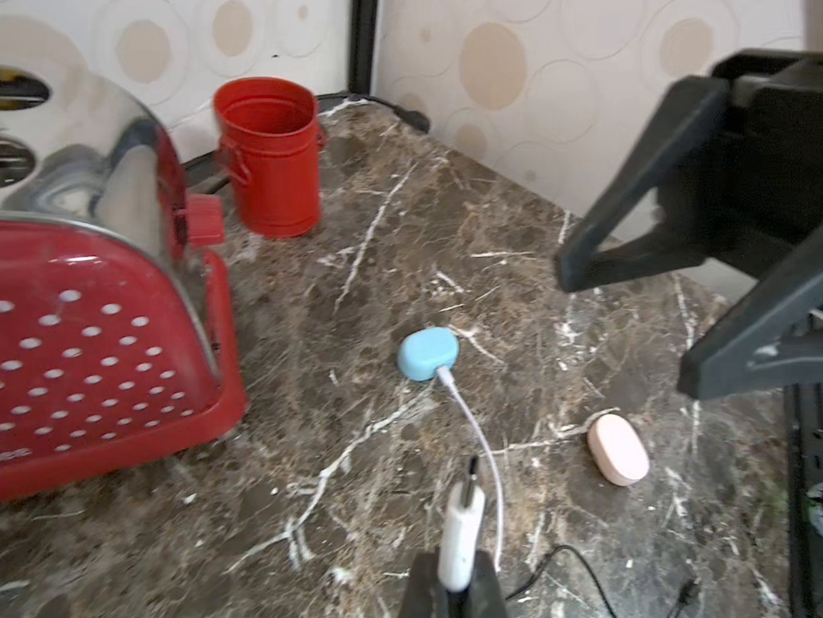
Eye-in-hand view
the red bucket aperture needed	90 mm
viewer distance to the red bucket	449 mm
